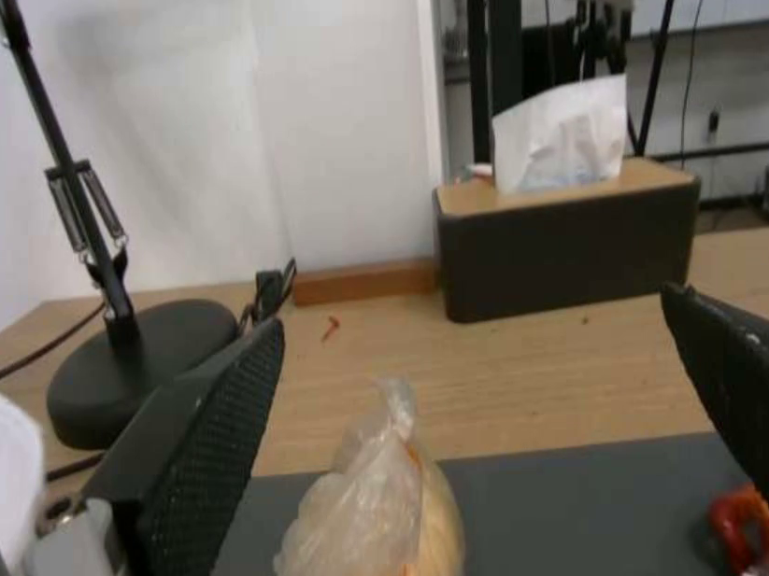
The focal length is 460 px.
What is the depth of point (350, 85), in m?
0.45
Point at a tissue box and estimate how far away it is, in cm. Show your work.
Location: (562, 235)
Edges: (437, 256), (696, 220)
Span in pixels = √((696 - 437)² + (256 - 220)²) = 261 px
Physical span ≈ 23.8 cm
Distance = focal length × physical span / span in pixels = 460 × 23.8 / 261 = 41.9 cm
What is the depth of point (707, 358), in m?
0.10
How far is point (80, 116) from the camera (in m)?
0.51
